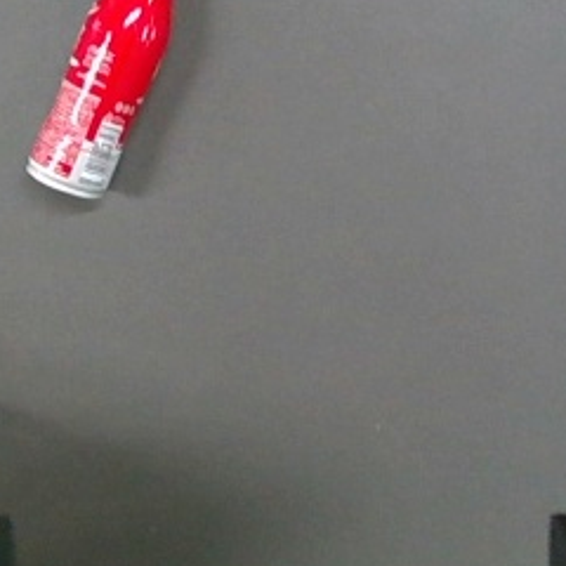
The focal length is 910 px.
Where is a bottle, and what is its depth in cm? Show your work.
Pixel: (126, 29)
Edges: (81, 36), (157, 67)
Size in pixels = √((157 − 81)² + (67 − 36)²) = 82 px
Actual size ≈ 4.9 cm
Depth = focal length × actual size ÷ size in pixels = 910 × 4.9 ÷ 82 = 54.4 cm
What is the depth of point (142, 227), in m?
0.606
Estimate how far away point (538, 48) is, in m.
0.594
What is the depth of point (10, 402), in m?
0.620
